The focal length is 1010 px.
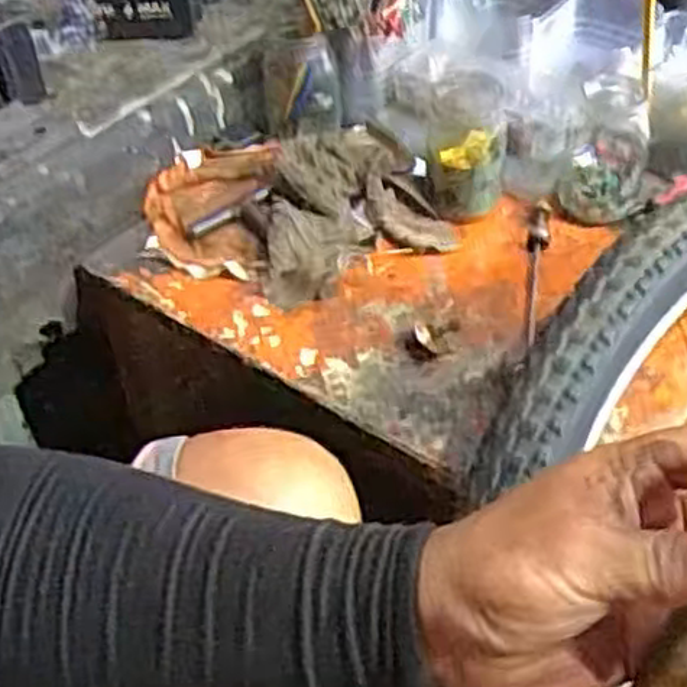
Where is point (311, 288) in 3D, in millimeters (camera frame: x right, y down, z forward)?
(-23, -40, 731)

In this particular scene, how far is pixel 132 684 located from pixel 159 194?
1.501ft

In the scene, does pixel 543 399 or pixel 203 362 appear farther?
pixel 203 362

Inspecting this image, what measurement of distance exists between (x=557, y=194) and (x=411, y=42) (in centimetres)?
20.1

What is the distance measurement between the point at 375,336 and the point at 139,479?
278 mm

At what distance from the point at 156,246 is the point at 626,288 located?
380mm

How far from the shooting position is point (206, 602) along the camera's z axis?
429 millimetres

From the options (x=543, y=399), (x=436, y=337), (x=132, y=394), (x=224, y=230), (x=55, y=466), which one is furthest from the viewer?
(x=132, y=394)

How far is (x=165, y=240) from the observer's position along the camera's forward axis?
2.596 feet

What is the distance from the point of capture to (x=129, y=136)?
793mm

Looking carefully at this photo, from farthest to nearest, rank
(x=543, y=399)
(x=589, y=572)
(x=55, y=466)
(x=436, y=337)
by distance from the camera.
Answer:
(x=436, y=337), (x=543, y=399), (x=55, y=466), (x=589, y=572)

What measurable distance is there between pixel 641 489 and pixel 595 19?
1.970 feet

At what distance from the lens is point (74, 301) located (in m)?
0.804

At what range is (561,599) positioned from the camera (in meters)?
0.363

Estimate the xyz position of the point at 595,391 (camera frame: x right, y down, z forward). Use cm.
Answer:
(13.9, 2.6, 55.4)

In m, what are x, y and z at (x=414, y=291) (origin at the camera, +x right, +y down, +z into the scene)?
(0.053, -0.039, 0.744)

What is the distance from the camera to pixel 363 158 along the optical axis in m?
0.812

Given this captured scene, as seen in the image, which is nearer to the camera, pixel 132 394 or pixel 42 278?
pixel 42 278

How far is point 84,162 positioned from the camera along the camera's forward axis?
0.761m

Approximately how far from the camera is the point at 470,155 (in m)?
0.774

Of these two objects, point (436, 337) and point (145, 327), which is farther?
point (145, 327)

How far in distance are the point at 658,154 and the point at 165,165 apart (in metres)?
0.406

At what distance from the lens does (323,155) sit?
31.31 inches
